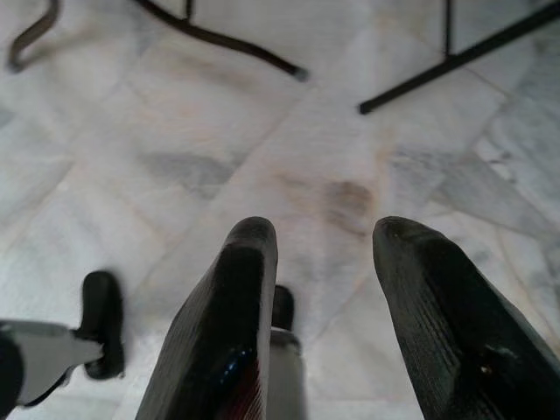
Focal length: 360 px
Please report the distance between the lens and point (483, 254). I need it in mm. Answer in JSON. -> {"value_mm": 649}
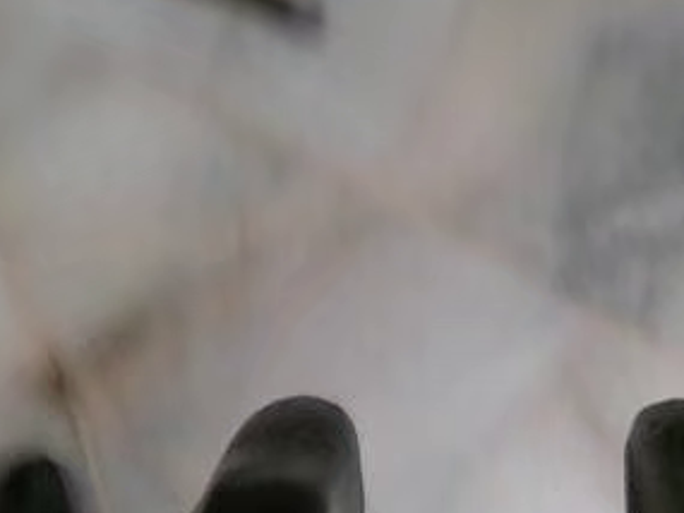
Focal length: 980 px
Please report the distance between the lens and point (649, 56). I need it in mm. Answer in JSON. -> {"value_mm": 681}
